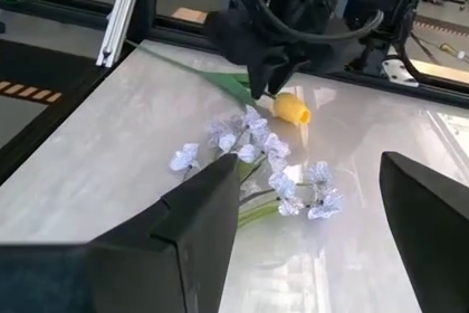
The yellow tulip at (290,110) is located 31.9 cm from the end effector's fingertips.
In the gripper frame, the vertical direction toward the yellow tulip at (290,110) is down.
